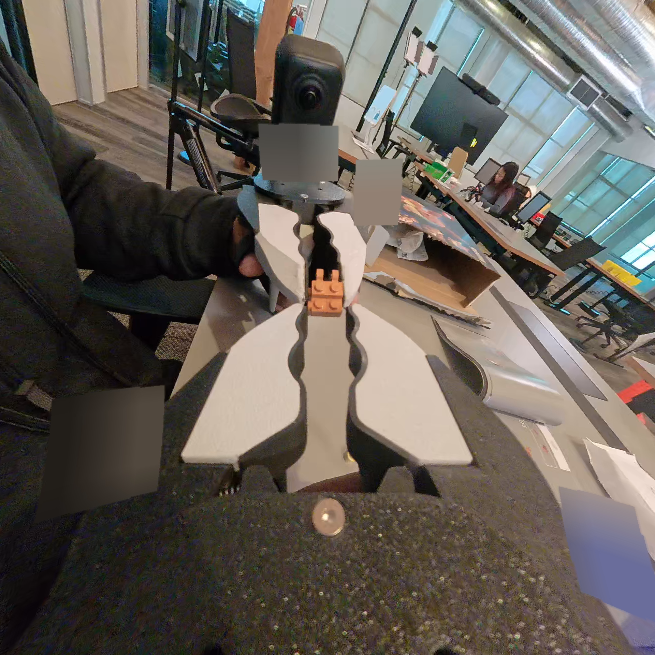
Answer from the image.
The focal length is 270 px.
In this image, the depth of the spot at x=506, y=257 is roughly 2522 millimetres.
From the viewpoint of this photo, the spot at x=415, y=529 is 48 millimetres away.
The distance from the camera to the spot at x=39, y=272 exceeds that to the spot at x=24, y=390 by 22 millimetres.
From where the picture was taken, the spot at x=384, y=4 is about 4596 millimetres away.
The distance from the spot at x=439, y=265 to the spot at x=457, y=213 is 2707 millimetres.
The spot at x=457, y=213 appears at a camera distance of 2849 millimetres.
The spot at x=439, y=265 sits 605 millimetres from the camera.
